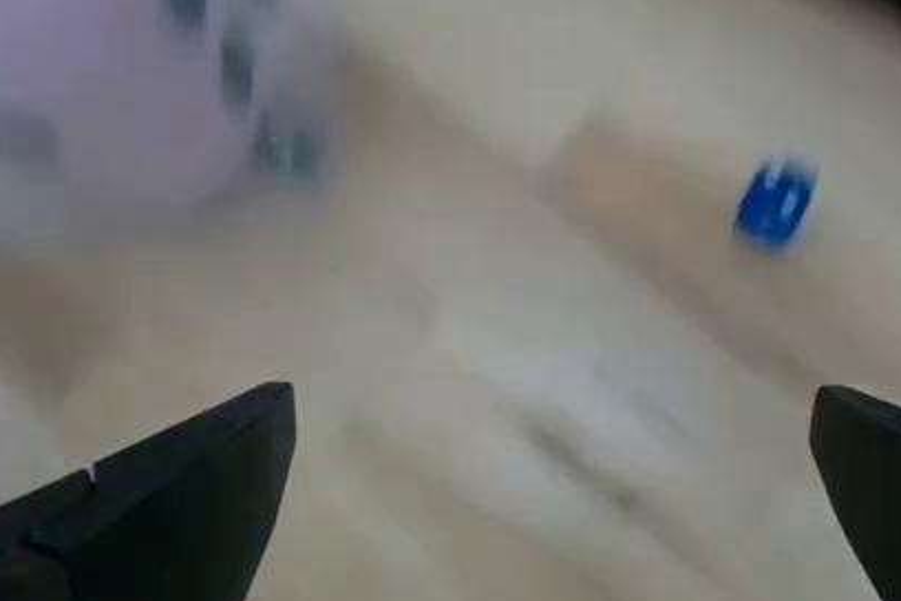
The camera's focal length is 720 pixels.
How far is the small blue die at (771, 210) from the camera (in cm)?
16.3
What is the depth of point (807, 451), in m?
0.157
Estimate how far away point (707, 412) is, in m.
0.163
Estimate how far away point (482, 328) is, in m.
0.176
